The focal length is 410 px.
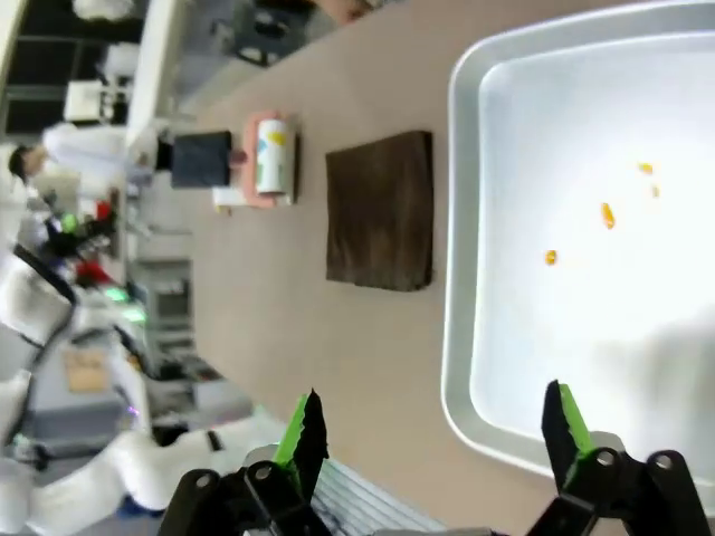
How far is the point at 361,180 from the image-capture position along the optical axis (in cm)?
44.7

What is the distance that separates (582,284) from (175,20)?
177.8 cm

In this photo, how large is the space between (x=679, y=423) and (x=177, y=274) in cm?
237.7

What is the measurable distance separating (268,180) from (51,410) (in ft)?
18.51

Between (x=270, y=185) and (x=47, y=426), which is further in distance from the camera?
(x=47, y=426)

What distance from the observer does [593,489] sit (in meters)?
0.07

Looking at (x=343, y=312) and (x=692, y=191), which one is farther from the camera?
(x=343, y=312)

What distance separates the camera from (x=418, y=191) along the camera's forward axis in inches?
15.22

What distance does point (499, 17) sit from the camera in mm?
303

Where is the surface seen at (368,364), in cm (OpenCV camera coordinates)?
(1.9, 9.7, 46.0)

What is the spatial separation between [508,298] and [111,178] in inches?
85.44

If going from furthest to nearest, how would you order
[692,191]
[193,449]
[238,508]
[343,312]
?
[193,449] > [343,312] > [692,191] > [238,508]

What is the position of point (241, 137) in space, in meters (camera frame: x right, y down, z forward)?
(-0.200, -0.259, 0.695)

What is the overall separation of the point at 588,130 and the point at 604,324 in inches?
5.76

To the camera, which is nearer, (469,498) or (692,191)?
(692,191)

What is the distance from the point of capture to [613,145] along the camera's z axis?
0.802ft

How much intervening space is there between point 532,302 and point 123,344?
8.316 feet

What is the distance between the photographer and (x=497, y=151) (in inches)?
12.73

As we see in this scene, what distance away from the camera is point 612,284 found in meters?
0.25

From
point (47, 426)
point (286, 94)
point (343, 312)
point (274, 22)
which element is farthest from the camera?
point (47, 426)

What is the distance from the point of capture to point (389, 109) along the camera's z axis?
41.7 cm

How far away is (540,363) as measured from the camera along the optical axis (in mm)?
302

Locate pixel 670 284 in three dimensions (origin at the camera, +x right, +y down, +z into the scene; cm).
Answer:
(21.9, 0.3, 21.9)
